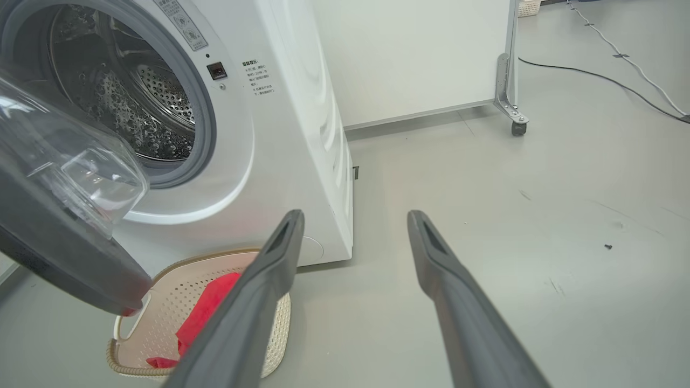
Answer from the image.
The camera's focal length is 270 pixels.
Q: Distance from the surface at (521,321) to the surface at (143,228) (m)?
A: approx 0.740 m
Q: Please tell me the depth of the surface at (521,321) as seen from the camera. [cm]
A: About 42.5 cm from the camera.
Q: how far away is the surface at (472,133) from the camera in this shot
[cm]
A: Around 91.6 cm.
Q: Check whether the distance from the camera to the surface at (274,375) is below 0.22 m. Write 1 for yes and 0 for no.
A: 0
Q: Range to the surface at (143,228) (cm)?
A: The camera is 54.5 cm from the surface at (143,228).
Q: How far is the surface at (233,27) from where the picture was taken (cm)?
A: Depth: 31.9 cm.
